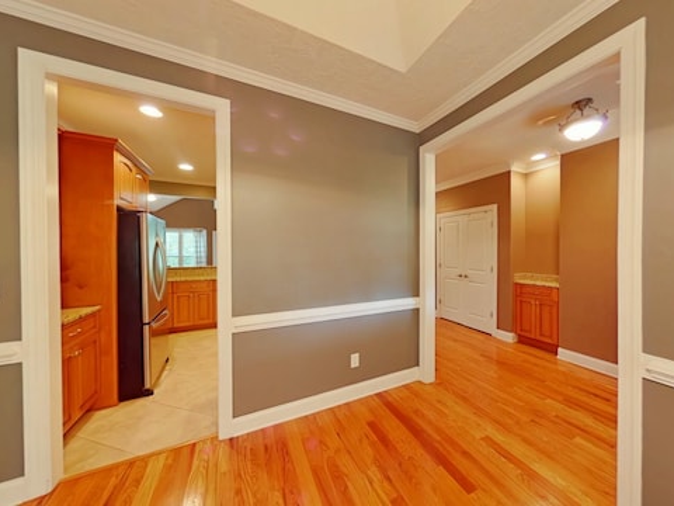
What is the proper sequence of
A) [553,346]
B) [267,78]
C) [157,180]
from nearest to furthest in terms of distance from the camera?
[267,78] < [553,346] < [157,180]

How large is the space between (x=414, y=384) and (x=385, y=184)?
2001 millimetres

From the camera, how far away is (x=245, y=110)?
86.7 inches

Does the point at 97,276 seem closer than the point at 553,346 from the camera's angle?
Yes

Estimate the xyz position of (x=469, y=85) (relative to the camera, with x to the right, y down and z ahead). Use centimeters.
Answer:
(105, -129, 202)

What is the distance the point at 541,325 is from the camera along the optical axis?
3435mm

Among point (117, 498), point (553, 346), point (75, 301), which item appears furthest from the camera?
point (553, 346)

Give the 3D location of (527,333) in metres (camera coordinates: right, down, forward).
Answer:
(2.77, 1.16, 3.63)

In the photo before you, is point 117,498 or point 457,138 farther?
point 457,138

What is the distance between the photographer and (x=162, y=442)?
224 cm

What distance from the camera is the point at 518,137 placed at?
2.92m

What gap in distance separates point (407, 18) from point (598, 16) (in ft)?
3.54

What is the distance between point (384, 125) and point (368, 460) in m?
2.71

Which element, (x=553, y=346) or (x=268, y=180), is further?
(x=553, y=346)

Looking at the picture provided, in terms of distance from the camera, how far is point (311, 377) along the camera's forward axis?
242 centimetres

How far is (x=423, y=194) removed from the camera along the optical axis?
274 cm

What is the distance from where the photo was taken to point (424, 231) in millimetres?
2735

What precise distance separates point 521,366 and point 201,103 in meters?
3.99

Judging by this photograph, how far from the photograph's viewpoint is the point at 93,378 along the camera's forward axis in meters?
2.66

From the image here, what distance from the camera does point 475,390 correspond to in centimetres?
255

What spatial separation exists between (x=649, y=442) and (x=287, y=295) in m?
2.25

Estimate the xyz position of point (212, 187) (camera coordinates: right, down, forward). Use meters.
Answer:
(-2.25, -1.25, 5.83)

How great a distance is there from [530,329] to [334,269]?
3115 millimetres
